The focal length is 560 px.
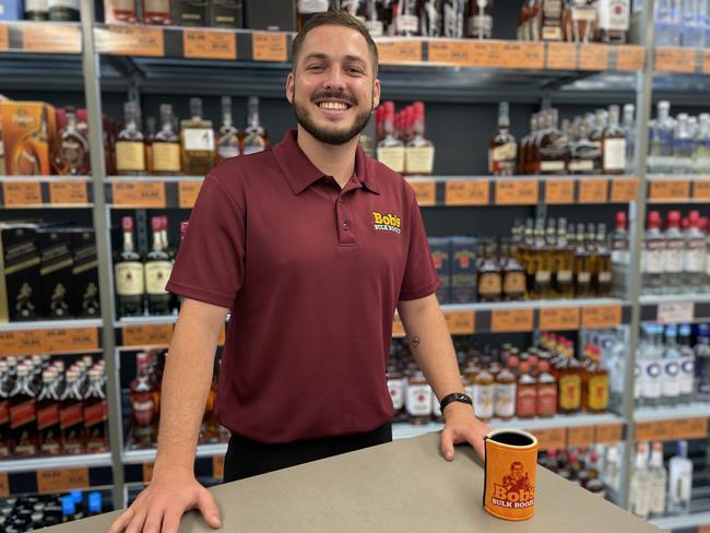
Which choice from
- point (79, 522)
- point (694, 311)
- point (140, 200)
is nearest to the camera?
point (79, 522)

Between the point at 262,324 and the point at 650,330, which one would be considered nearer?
the point at 262,324

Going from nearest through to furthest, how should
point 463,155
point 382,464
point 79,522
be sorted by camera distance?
point 79,522, point 382,464, point 463,155

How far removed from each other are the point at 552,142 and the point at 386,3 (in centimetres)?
95

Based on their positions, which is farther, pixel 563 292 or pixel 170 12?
pixel 563 292

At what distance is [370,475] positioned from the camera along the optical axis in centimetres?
102

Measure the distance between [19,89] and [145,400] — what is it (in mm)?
1503

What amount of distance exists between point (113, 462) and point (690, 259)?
264cm

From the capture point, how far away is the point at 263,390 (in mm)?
1343

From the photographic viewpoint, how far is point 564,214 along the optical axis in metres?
3.04

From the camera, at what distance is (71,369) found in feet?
7.56

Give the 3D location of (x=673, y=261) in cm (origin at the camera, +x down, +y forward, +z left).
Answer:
(-2, 261, -147)

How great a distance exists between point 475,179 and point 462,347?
36.2 inches

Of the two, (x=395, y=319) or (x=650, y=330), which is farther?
(x=650, y=330)

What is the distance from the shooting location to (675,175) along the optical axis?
2561mm

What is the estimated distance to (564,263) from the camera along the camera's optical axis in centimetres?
259

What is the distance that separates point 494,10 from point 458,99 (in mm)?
476

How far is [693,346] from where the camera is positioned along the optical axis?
9.81 feet

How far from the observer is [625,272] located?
2.56 meters

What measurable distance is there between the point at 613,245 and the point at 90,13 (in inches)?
93.3

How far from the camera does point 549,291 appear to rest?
260 centimetres

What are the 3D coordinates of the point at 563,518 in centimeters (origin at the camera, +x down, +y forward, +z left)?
(40, 90, -33)

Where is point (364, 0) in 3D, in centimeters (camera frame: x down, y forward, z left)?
(-111, 235, -4)
